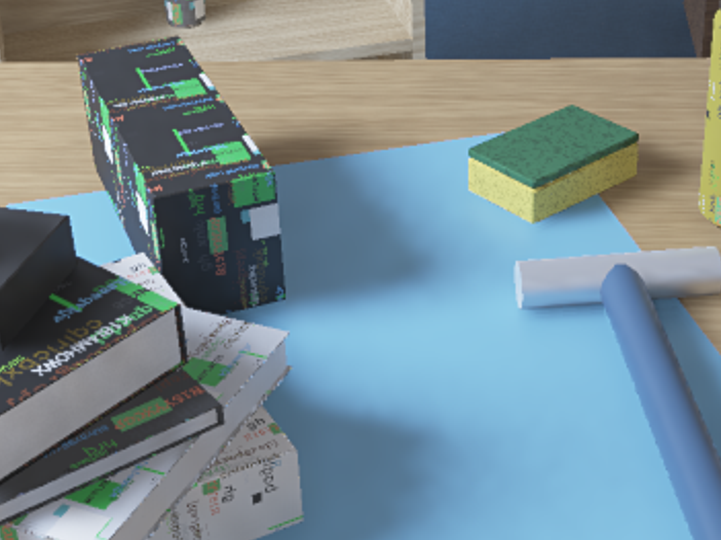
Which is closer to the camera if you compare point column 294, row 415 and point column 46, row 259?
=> Point column 46, row 259, by the look of it.
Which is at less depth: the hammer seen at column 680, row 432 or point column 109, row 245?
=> The hammer seen at column 680, row 432 is closest.
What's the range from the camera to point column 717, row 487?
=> I'd estimate 64.3 cm.
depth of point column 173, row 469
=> Around 61.7 cm.
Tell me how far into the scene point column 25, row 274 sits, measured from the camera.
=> I'd say 62.3 cm.
